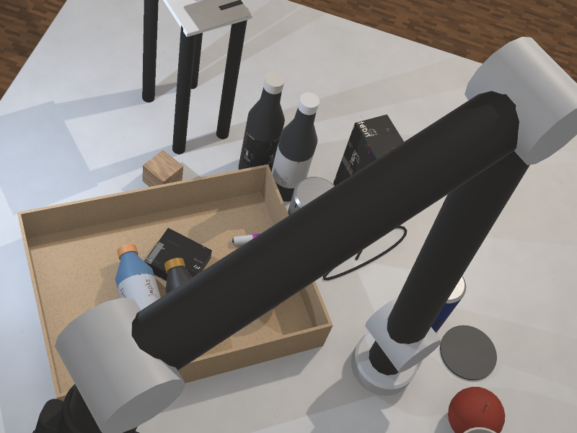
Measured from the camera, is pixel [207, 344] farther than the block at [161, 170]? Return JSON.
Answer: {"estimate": false}
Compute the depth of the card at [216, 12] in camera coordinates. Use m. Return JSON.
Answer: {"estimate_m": 1.20}
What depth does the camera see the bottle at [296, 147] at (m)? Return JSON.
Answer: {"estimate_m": 1.28}
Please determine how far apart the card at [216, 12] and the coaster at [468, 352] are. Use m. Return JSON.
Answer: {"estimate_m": 0.65}
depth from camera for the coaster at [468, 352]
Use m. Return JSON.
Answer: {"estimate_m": 1.30}
